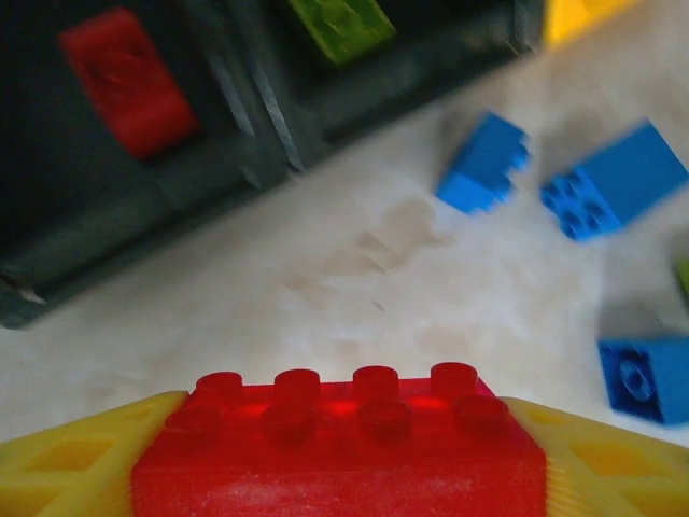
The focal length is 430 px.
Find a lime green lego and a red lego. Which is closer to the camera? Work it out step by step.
Lime green lego: pixel (346, 27), depth ~ 18.1 cm
Red lego: pixel (379, 444), depth ~ 7.0 cm
Depths: 7.0 < 18.1
Answer: red lego
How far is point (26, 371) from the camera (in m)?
0.179
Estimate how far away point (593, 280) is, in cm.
19.6
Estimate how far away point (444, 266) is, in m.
0.194
